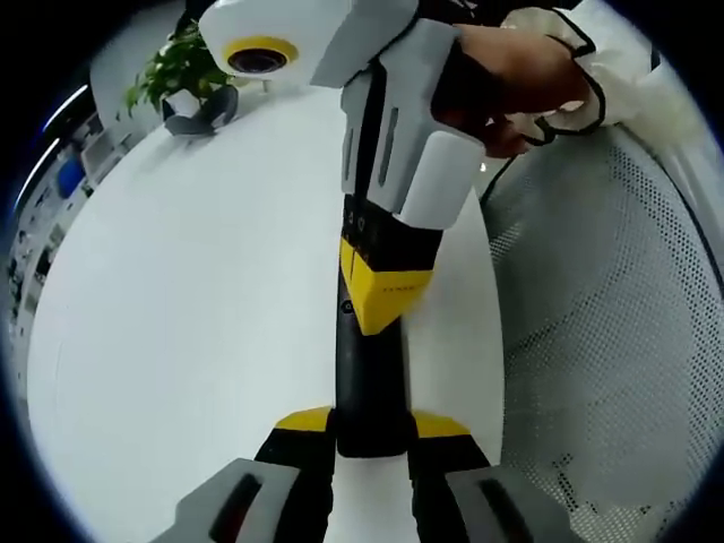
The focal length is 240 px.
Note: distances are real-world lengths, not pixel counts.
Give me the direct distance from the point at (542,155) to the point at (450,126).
6.2 inches
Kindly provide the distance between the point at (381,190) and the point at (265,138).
12.5 inches
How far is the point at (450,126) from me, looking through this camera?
2.3 inches
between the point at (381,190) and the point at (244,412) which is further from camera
the point at (244,412)
